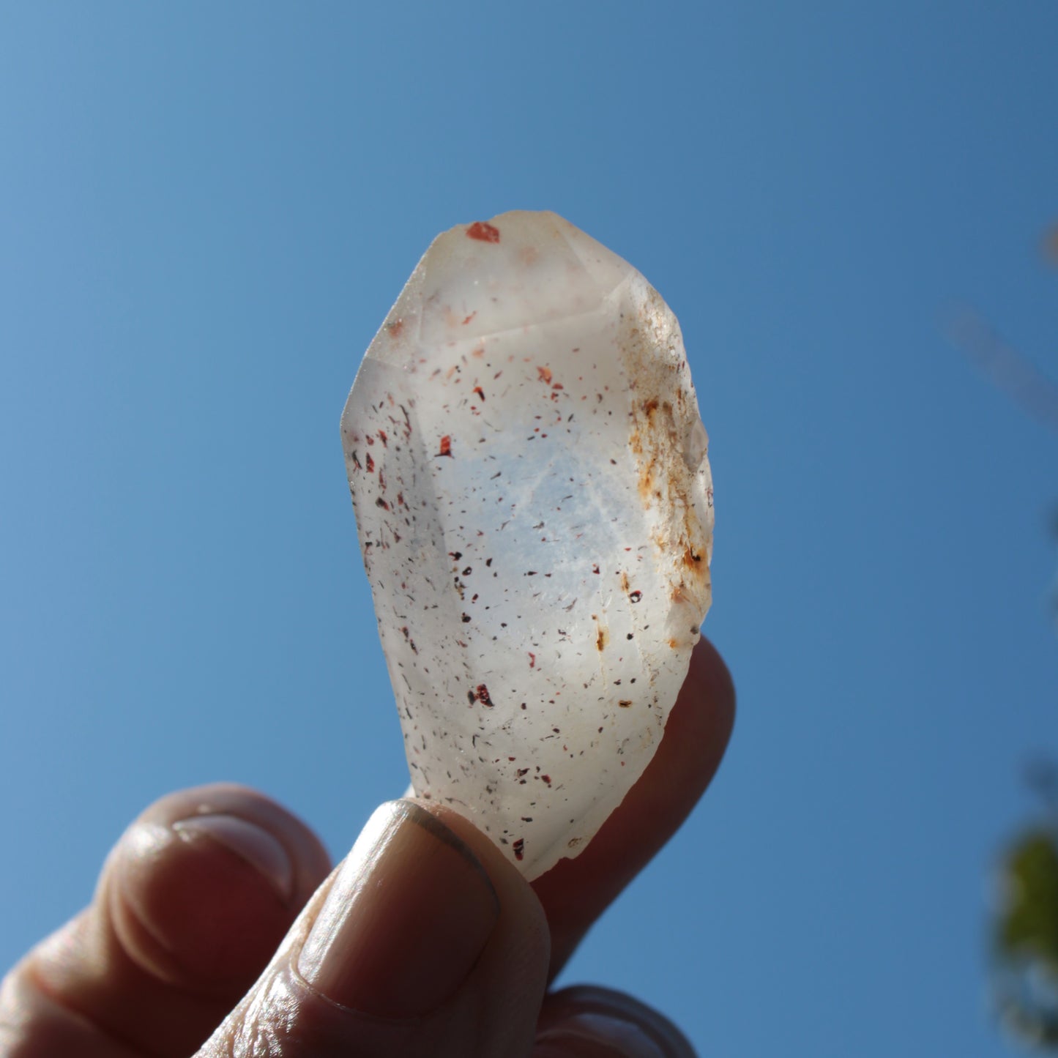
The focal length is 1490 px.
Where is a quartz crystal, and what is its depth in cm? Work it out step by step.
Location: (532, 523)
Endpoints: (522, 211), (537, 873)
Span in pixels = √((537 − 522)² + (873 − 211)²) = 662 px
Real span ≈ 4.8 cm
Depth = focal length × real span / span in pixels = 1490 × 4.8 / 662 = 10.8 cm
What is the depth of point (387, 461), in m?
0.11
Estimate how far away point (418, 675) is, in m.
0.11
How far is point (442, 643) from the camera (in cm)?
10.9
